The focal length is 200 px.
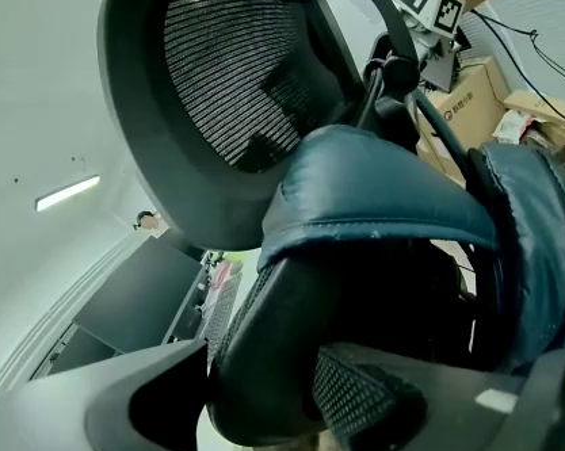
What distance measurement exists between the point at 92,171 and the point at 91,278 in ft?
5.999

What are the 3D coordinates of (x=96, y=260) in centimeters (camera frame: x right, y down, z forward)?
(-301.1, 51.9, 251.1)

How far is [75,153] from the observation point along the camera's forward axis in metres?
2.024

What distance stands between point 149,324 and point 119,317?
105 mm

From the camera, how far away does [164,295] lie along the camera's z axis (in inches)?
27.19

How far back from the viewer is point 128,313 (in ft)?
1.755

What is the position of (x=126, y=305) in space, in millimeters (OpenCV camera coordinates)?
(-535, 271, 551)

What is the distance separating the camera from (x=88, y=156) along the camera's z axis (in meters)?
2.334

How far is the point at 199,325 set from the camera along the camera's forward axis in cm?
77.3

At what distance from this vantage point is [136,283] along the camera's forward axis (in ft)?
2.089

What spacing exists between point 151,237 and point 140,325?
0.443m

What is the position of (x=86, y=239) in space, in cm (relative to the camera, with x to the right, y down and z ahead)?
(-328.1, 15.3, 253.0)

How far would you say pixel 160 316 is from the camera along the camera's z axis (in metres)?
0.615

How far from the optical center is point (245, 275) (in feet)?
2.689

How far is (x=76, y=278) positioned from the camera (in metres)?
2.097
